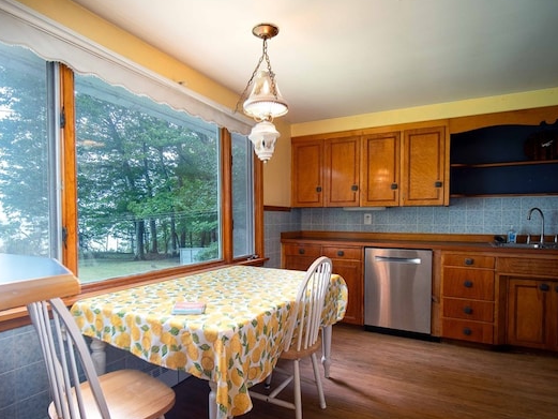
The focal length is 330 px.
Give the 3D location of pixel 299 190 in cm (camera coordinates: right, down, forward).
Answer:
(24, -23, 414)

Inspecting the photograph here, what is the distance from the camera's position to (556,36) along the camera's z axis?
7.51ft

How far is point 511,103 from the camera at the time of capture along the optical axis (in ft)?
10.9

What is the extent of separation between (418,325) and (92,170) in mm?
3045

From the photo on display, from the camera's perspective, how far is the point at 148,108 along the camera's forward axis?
233 centimetres

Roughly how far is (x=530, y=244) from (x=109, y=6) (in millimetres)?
3841

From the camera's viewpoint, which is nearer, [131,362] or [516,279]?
[131,362]

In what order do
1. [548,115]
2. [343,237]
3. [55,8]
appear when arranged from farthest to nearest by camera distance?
[343,237]
[548,115]
[55,8]

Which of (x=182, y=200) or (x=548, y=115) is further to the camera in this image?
(x=548, y=115)

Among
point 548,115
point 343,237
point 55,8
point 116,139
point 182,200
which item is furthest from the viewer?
point 343,237

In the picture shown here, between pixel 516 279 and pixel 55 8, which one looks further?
pixel 516 279

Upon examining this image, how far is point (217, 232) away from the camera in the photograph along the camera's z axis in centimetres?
297

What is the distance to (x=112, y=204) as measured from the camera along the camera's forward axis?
6.69ft

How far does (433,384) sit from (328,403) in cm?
82

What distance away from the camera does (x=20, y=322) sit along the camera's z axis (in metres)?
1.45

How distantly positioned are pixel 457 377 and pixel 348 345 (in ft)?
2.90

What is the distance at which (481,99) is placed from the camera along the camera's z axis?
11.2 feet

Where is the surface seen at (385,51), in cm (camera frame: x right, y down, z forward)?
(74, -110, 245)

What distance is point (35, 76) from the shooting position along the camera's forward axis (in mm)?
1684

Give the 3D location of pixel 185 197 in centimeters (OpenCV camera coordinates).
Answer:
(-75, -9, 264)

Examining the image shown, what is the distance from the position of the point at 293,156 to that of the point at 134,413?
3.39m

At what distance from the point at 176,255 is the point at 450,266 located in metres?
2.43

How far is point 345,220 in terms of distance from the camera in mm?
4189
